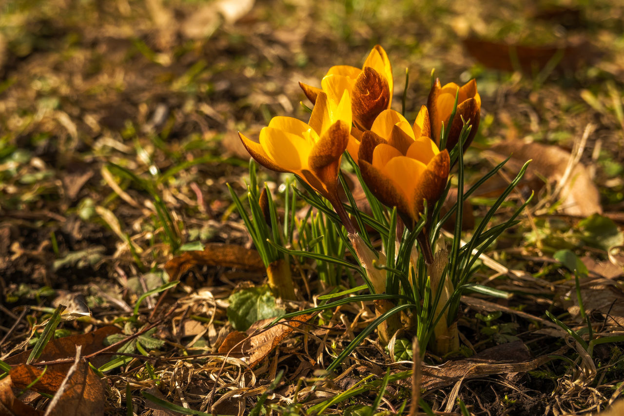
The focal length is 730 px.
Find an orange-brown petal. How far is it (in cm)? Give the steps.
Pixel: (432, 183)
Edges: (414, 220), (447, 151)
Apparent size = sqrt((447 - 414)^2 + (220 - 151)^2) = 76 px
Actual size: about 2.2 cm
Distance from the camera = focal length * actual size / apparent size = 730 * 2.2 / 76 = 21.1 cm
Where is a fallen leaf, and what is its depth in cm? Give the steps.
Pixel: (481, 366)
Edges: (404, 381), (568, 348)
Apparent size = sqrt((568 - 404)^2 + (381 - 348)^2) = 167 px
Actual size: about 5.9 cm
Distance from the camera = focal length * actual size / apparent size = 730 * 5.9 / 167 = 25.8 cm
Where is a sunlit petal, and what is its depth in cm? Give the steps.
Pixel: (285, 148)
Edges: (260, 132), (307, 162)
Apparent size = sqrt((307 - 260)^2 + (162 - 132)^2) = 56 px
Actual size: about 1.7 cm
Distance from the camera = focal length * actual size / apparent size = 730 * 1.7 / 56 = 22.2 cm
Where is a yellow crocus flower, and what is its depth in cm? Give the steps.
Pixel: (403, 163)
Edges: (385, 110), (418, 219)
Apparent size = sqrt((418 - 385)^2 + (219 - 110)^2) = 114 px
Actual size: about 3.4 cm
Distance from the camera = focal length * actual size / apparent size = 730 * 3.4 / 114 = 21.8 cm
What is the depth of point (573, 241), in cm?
33.9
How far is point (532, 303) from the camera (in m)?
0.306
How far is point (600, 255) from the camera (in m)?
0.331
